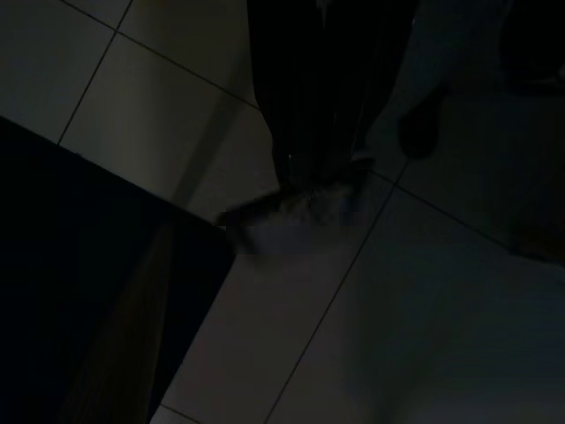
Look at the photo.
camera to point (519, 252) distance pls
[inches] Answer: 27.4in
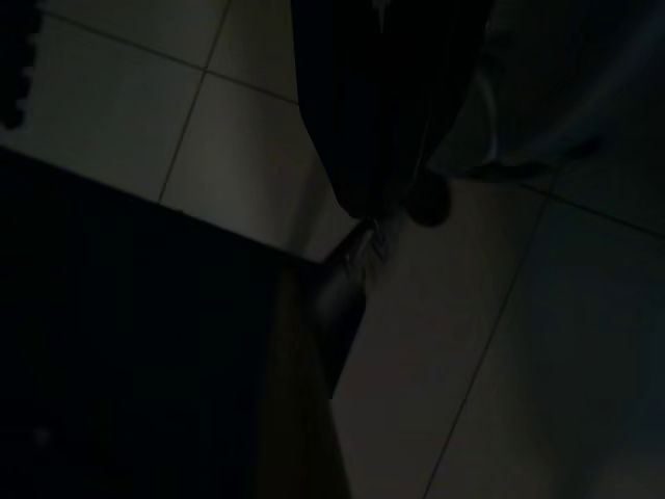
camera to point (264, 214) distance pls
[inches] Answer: 27.0in
